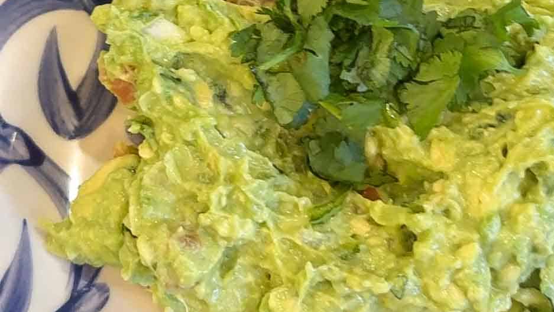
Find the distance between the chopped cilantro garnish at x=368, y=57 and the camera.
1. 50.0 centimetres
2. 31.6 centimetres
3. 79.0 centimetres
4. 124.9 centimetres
2. 31.6 centimetres
